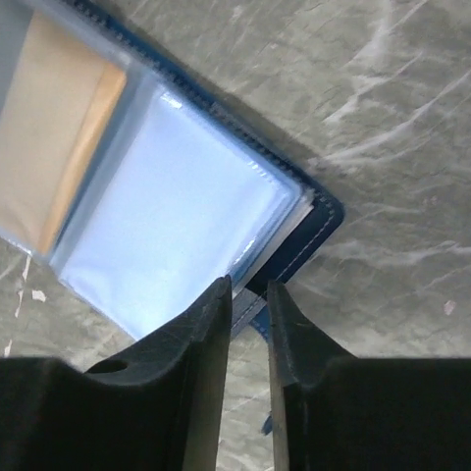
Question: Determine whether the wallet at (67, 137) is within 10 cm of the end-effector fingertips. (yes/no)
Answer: Yes.

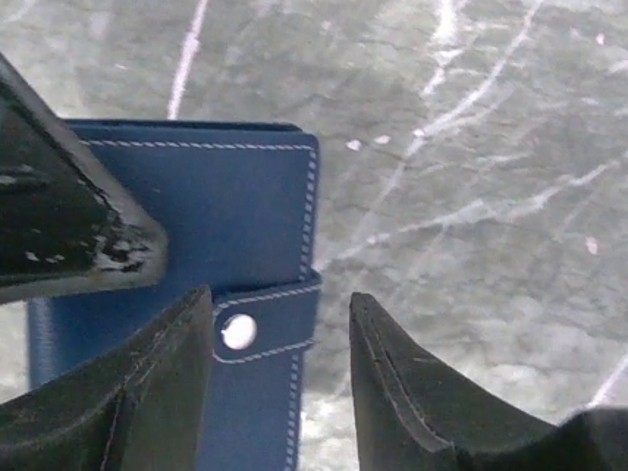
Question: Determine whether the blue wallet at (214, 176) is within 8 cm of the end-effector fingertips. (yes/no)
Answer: Yes.

